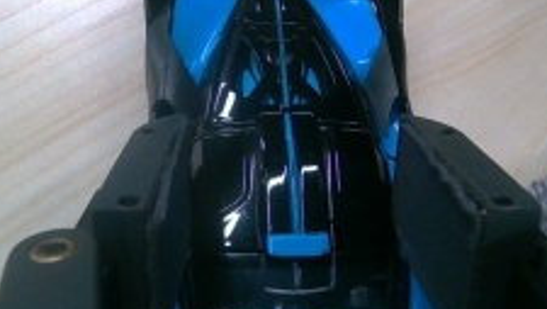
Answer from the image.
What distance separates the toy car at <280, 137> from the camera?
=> roughly 0.095 m
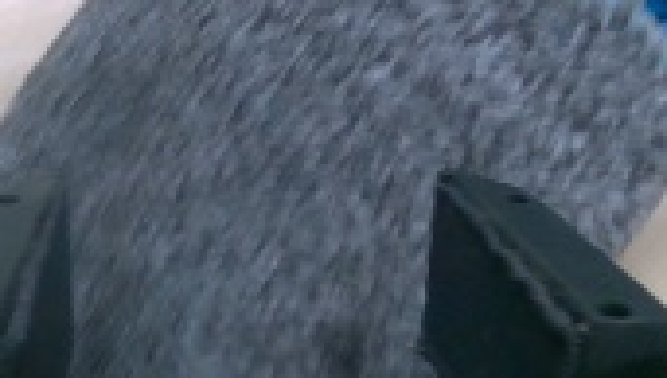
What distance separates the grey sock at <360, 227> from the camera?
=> roughly 0.125 m
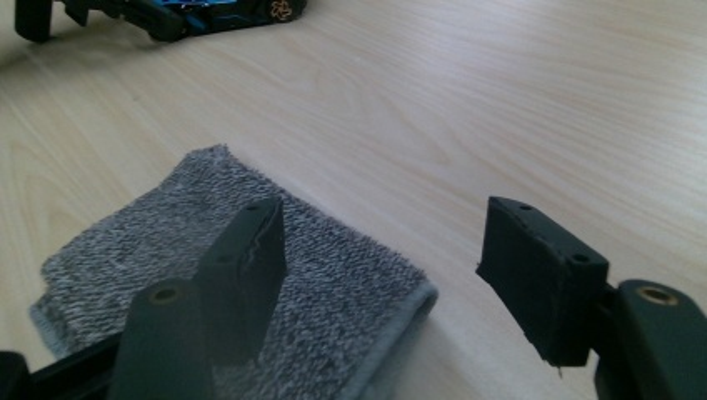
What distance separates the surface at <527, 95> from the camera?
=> roughly 0.223 m
